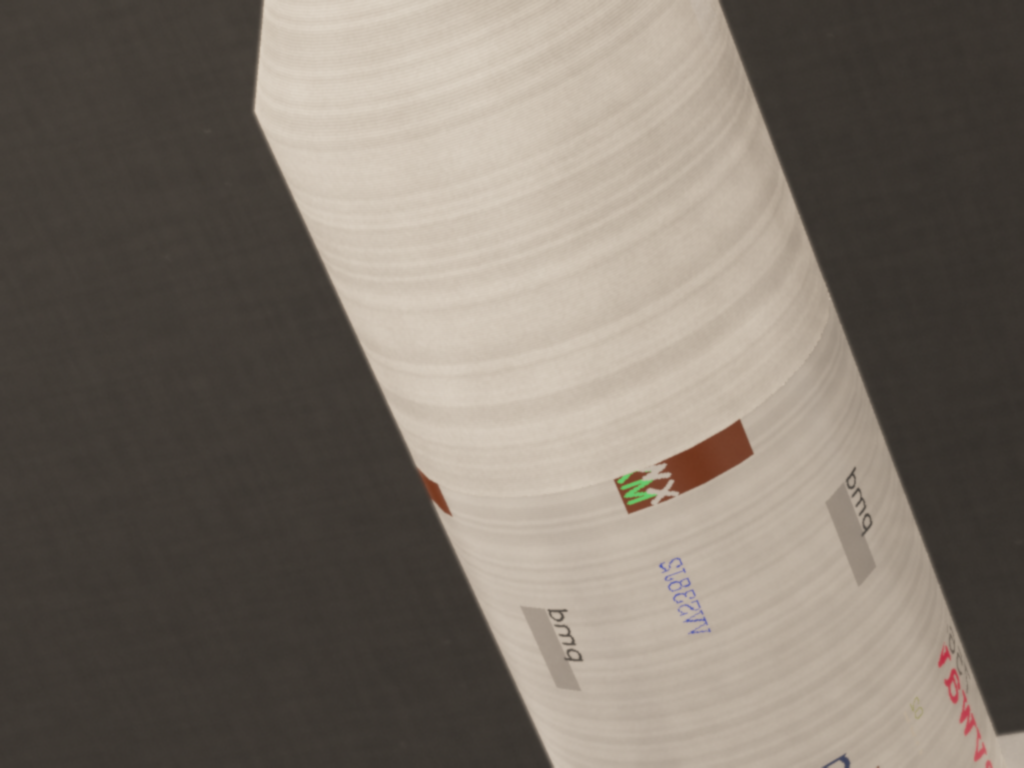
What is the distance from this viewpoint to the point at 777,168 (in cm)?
58.9

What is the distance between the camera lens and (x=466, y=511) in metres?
0.596

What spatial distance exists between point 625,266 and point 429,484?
72mm

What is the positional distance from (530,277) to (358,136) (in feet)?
0.130

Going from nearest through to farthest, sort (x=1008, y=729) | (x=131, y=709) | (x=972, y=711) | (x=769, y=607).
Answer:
1. (x=769, y=607)
2. (x=972, y=711)
3. (x=1008, y=729)
4. (x=131, y=709)

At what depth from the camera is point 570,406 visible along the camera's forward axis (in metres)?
0.569

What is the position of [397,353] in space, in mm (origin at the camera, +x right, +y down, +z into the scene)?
(-21, -6, 580)

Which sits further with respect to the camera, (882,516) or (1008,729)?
(1008,729)

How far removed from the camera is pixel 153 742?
38.96 inches

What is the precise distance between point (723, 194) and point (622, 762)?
0.119m

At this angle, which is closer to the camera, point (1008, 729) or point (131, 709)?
point (1008, 729)

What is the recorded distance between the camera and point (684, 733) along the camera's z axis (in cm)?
60.3

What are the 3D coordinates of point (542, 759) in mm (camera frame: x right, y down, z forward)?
(9, 115, 954)

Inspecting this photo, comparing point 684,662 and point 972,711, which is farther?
point 972,711

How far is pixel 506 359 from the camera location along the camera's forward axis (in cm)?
56.6

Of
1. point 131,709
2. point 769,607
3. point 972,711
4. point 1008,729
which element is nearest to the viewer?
point 769,607

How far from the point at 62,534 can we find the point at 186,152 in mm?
147

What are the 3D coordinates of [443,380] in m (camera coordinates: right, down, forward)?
(-0.013, -0.001, 0.575)

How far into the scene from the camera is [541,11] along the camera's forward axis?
1.780ft

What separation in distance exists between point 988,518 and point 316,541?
0.201m

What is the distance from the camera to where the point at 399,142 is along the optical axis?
1.794 ft

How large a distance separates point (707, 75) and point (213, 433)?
381mm

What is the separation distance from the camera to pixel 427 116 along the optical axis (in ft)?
1.783
